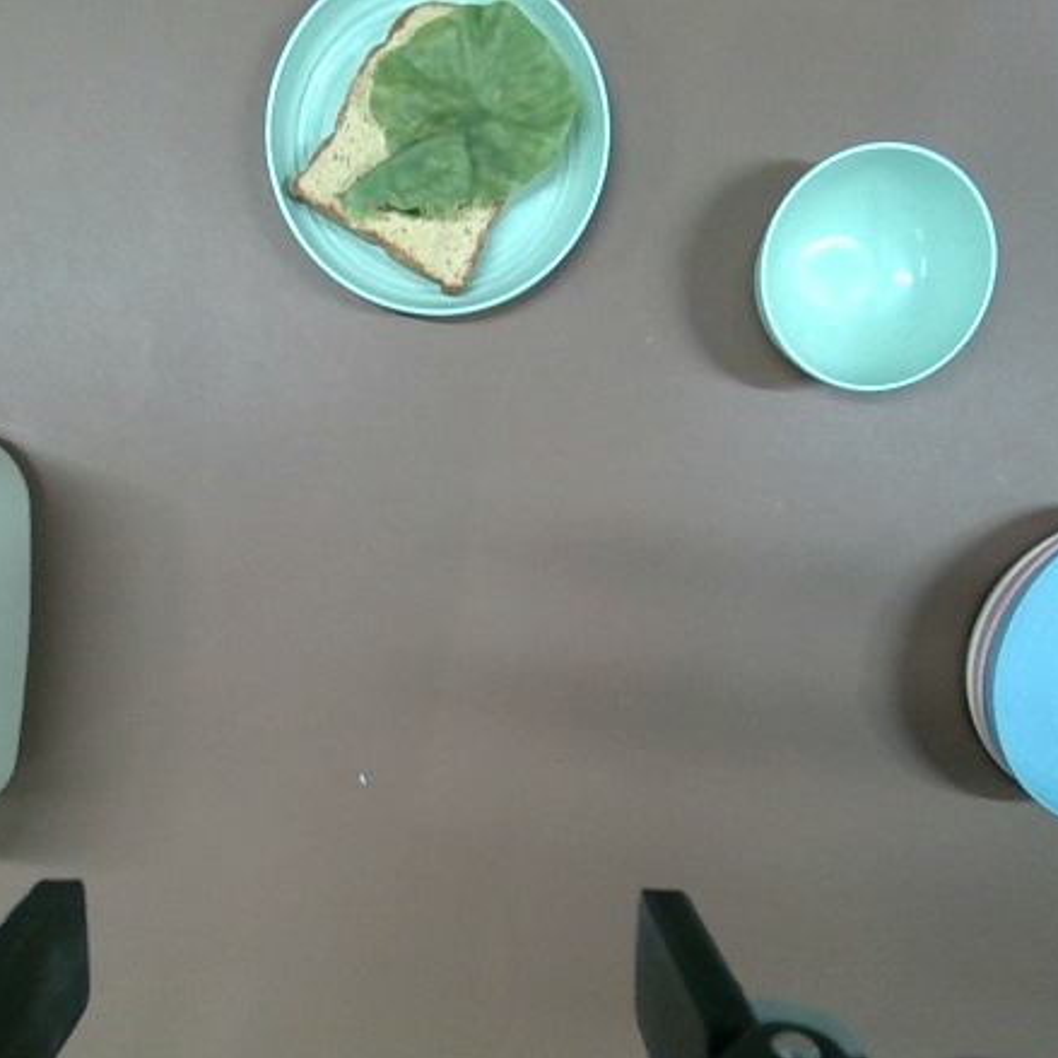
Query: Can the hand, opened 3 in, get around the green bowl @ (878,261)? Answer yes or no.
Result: no
